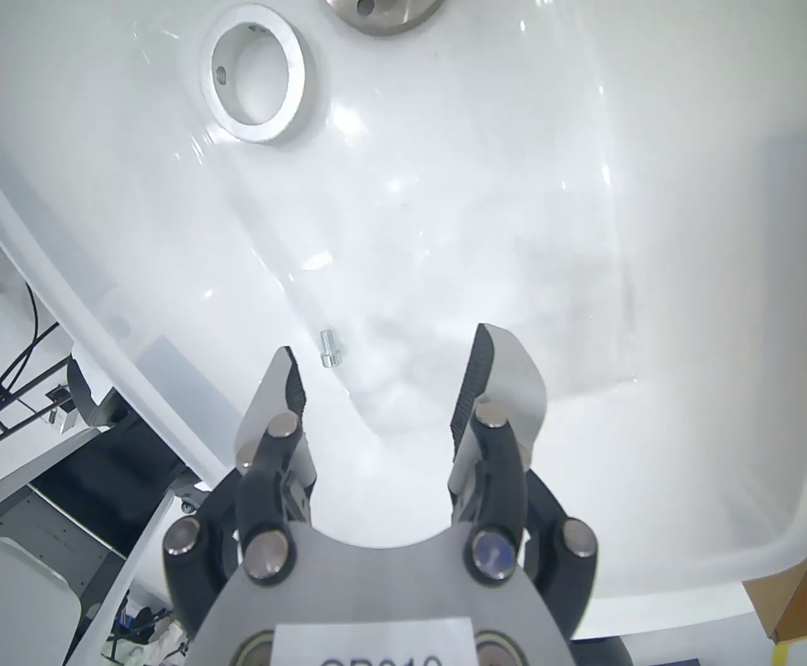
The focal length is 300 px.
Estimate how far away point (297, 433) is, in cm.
8.4
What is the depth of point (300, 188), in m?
0.160
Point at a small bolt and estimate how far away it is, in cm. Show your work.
Pixel: (331, 349)
Edge pixels: (330, 329), (331, 367)
Size in the image = √((331 − 330)² + (367 − 329)²) = 38 px
Actual size ≈ 2.7 cm
Distance from the camera = focal length × actual size / size in the image = 300 × 2.7 / 38 = 21.3 cm
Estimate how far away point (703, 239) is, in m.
0.137
